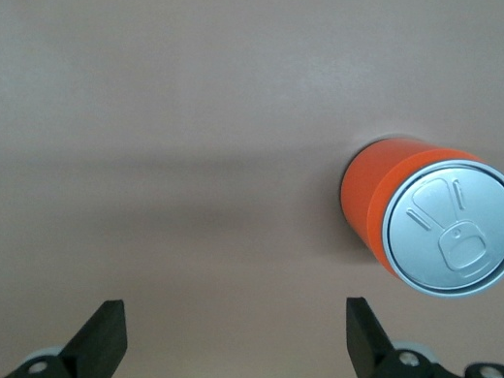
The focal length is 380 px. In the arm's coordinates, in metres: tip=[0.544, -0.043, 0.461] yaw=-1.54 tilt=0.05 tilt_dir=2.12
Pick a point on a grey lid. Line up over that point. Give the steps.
Grey lid: at (456, 218)
Spot straight below the gripper: (263, 163)
Gap right in the picture ≈ 0.226 m
Gap up in the picture ≈ -0.040 m
Picture right, in the arm's axes = (cos(yaw), sin(yaw)) = (cos(-1.54), sin(-1.54)) = (0.031, -1.000)
Picture up, in the arm's axes = (-sin(yaw), cos(yaw)) = (1.000, 0.031)
Move = gap right * picture right + gap up * picture up = 0.226 * (0.031, -1.000) + (-0.040) * (1.000, 0.031) = (-0.033, -0.227) m
New position = tip + move = (0.544, -0.043) + (-0.033, -0.227) = (0.511, -0.270) m
Distance to move = sqrt((-0.033)^2 + (-0.227)^2) = 0.229 m
Lined up before moving (within 0.02 m)? 0.229 >= 0.02, so no
